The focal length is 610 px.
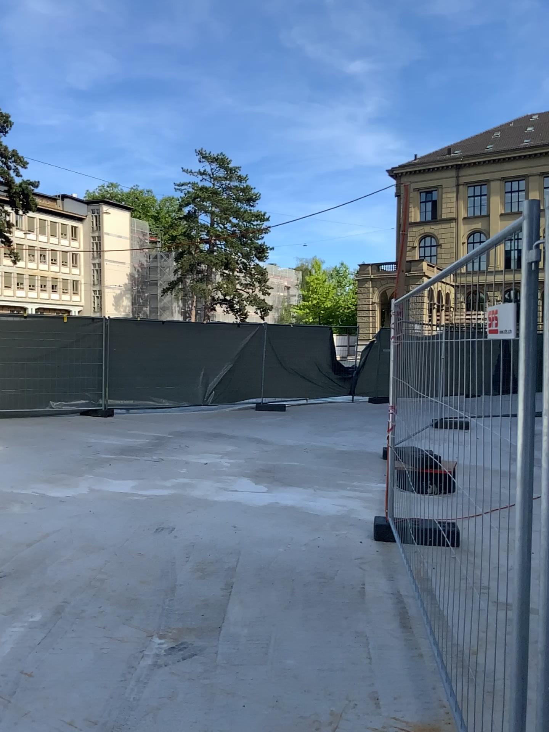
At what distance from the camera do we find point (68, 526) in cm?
497

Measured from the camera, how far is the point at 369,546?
15.7 ft

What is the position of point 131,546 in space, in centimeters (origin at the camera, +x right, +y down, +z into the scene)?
(-108, 143, 461)

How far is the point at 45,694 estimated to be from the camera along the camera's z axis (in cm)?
274

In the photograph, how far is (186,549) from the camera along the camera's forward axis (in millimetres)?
4609

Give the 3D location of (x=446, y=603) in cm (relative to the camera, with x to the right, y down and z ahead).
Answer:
(105, 149, 369)

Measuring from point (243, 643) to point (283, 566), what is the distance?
1.16 meters

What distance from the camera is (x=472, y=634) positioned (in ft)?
10.6

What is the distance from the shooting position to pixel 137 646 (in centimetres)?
318

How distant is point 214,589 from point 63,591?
950 mm

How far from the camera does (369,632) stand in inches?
133

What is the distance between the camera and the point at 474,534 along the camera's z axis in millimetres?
3215

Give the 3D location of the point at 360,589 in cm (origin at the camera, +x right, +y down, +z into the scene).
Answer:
(57, 150, 395)

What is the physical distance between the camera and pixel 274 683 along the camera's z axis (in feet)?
9.42
